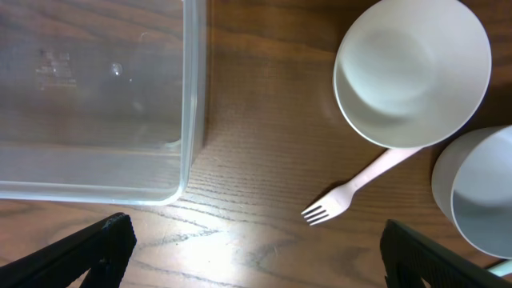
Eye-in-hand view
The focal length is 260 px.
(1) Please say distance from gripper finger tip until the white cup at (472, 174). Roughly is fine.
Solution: 11 inches.
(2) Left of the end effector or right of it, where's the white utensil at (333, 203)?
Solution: Right.
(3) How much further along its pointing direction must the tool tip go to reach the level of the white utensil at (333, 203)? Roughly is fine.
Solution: 6 inches.
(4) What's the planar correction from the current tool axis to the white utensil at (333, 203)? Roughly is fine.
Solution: Right 3 inches, down 4 inches.
